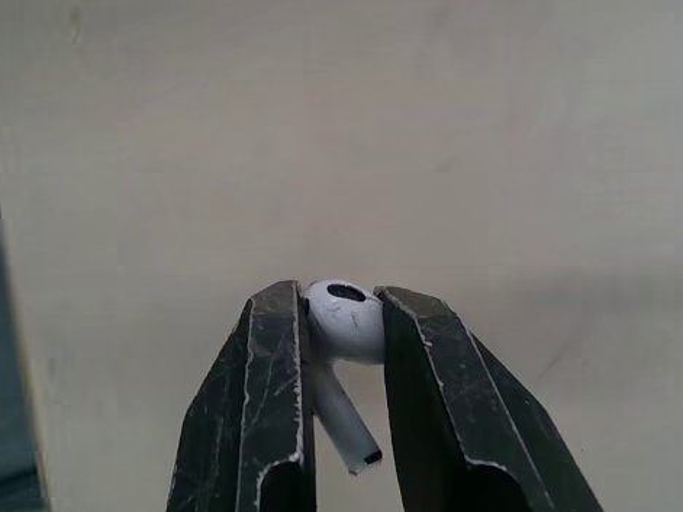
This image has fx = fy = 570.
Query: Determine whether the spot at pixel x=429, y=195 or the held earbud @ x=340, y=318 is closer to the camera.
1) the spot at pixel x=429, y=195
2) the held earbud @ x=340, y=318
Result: 2)
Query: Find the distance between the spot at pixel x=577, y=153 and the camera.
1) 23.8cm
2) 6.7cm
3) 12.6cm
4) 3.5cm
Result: 3)
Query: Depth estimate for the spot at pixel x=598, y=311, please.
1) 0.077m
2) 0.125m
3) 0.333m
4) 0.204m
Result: 2)
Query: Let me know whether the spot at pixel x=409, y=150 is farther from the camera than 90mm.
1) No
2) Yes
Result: 2)
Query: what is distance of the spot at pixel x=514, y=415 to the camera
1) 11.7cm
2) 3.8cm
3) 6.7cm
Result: 3)
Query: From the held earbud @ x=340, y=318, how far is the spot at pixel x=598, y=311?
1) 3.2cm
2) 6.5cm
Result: 2)
